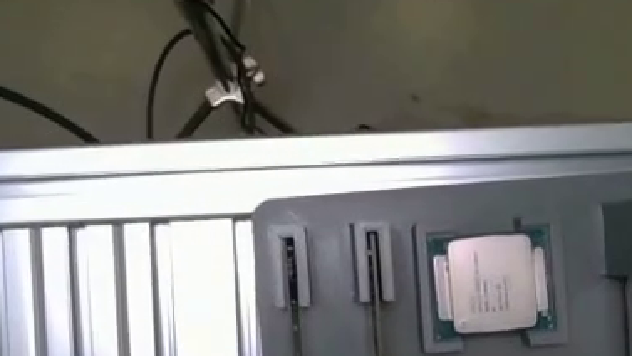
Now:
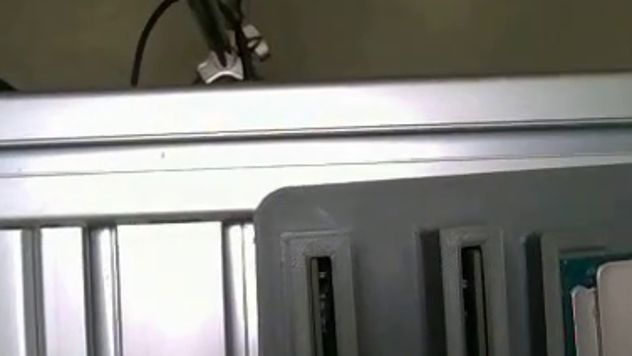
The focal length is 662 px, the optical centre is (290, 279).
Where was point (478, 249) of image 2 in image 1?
[375, 233]
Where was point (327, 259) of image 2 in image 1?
[292, 239]
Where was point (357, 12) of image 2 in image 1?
[345, 36]
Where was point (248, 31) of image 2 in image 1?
[248, 62]
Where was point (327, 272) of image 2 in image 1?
[292, 246]
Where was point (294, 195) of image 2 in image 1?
[274, 204]
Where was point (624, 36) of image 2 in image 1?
[583, 55]
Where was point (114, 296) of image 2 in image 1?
[167, 264]
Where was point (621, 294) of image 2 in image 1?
[461, 258]
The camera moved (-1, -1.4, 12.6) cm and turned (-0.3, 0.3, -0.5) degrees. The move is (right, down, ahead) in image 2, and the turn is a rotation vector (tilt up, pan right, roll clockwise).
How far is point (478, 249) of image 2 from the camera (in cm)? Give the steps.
In image 1: (375, 233)
Lens distortion: small
Without the rotation = (375, 233) rotated by (0.3, -0.3, 0.5) degrees = (372, 230)
Disparity in x = 372 − 478 = -106 px
Pixels from centre = 372 − 290 = 82 px
Depth = (focal length × move right − pixels from centre × move ahead) ÷ disparity = (662 × (-1) − 82 × 12.6) ÷ (-106) = (-662 − 1033.2) ÷ (-106) = -1695.2 ÷ (-106) = 16.0 cm
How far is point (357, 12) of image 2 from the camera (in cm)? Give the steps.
In image 1: (345, 36)
Lens distortion: small
Without the rotation = (345, 36) rotated by (0.3, -0.3, 0.5) degrees = (344, 33)
Disparity in y = 33 − 12 = 21 px
Pixels from centre = 33 − 279 = -246 px
Depth = (focal length × move down − pixels from centre × move ahead) ÷ disparity = (662 × (-1.4) − (-246) × 12.6) ÷ 21 = (-926.8 − (-3099.6)) ÷ 21 = 2172.8 ÷ 21 = 103.5 cm
